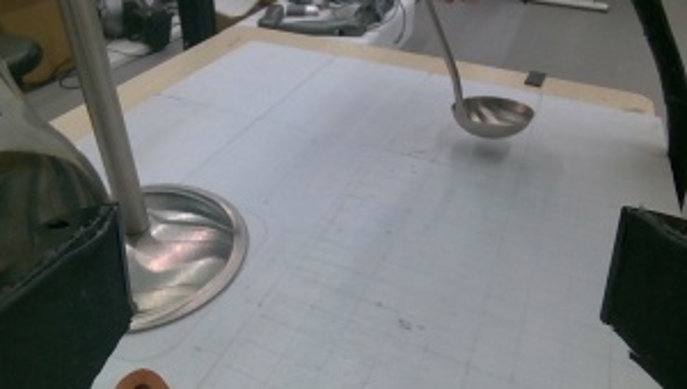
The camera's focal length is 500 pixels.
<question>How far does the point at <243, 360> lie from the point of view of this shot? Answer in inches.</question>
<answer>around 10.7 inches</answer>
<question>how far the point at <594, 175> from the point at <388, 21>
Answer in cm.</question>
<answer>around 182.8 centimetres</answer>
